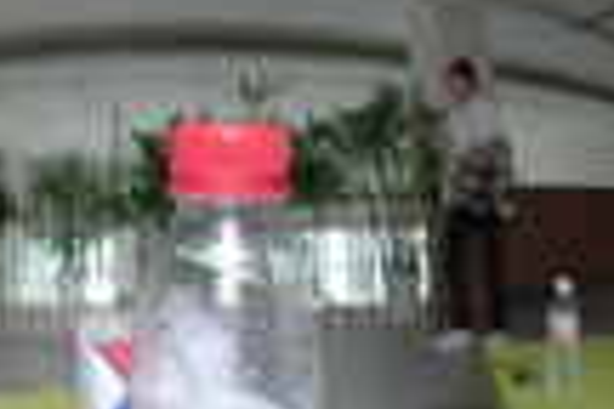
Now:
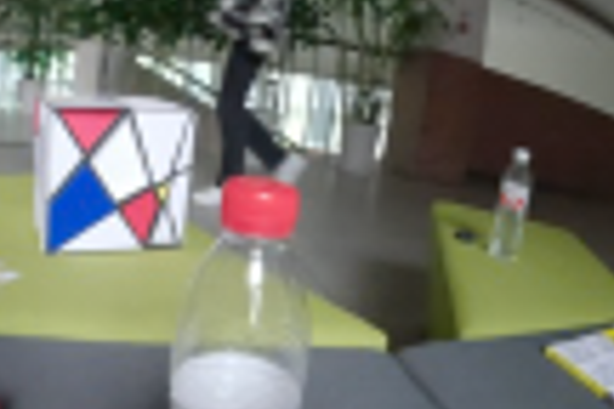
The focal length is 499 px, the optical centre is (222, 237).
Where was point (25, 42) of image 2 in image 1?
[60, 232]
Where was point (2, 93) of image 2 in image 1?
[43, 284]
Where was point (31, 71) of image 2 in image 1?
[69, 260]
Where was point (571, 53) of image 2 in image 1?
[586, 140]
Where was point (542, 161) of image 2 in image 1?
[582, 260]
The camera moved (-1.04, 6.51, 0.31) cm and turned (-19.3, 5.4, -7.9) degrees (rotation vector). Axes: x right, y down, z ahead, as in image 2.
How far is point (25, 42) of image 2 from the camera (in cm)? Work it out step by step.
Same point in image 1: (60, 232)
Lens distortion: too large to triangulate
Depth ≈ 523.0 cm
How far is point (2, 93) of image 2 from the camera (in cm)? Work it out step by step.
Same point in image 1: (43, 284)
Lens distortion: too large to triangulate
Depth ≈ 600.3 cm
